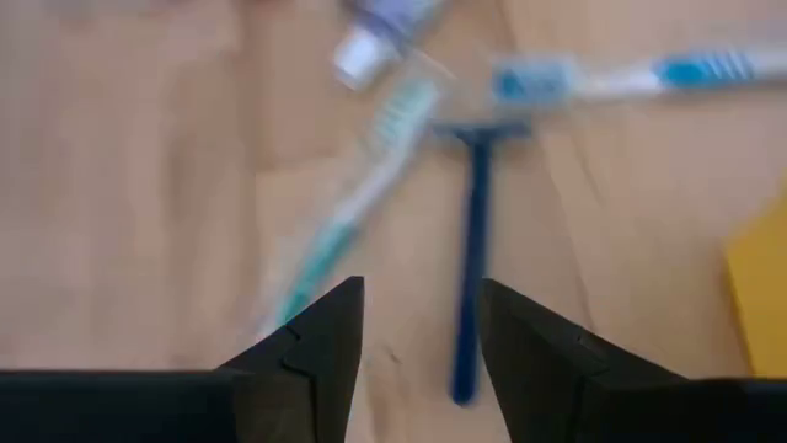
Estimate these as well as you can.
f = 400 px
In a straight line, how far is the blue razor at pixel column 474, row 251 from the fingertips (centimeters)? -> about 6.1 cm
how to center the jaws on the green toothbrush at pixel column 354, row 202? left or right, up or down, how much
[centimeters] -> 2.7 cm to the left / 0.1 cm up
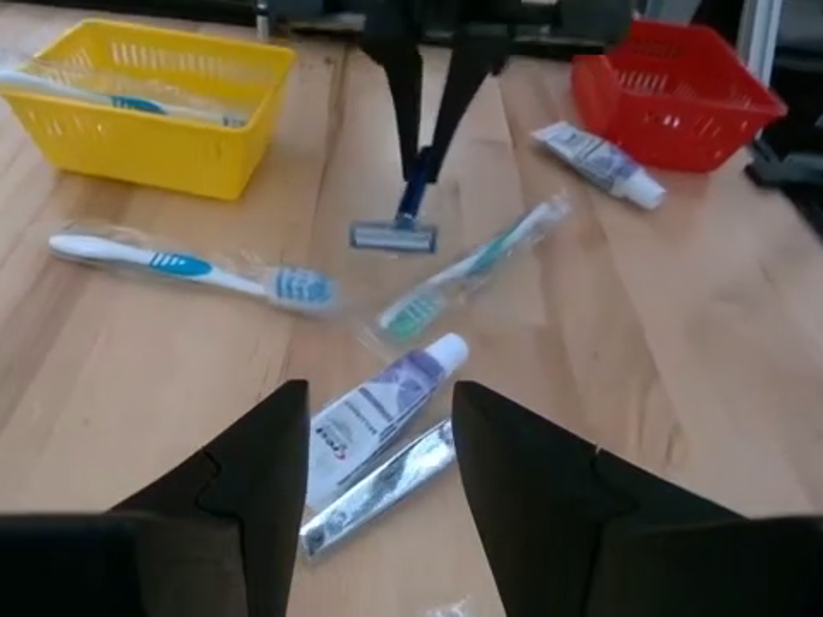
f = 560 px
In a straight line, how far is the silvery tube at pixel column 379, row 489 from the fingertips (centimeters)? -> about 11.6 cm
how to center the jaws on the razor at pixel column 405, row 204? left or right, up or down, how much
[centimeters] -> 2.9 cm to the right / 0.6 cm up
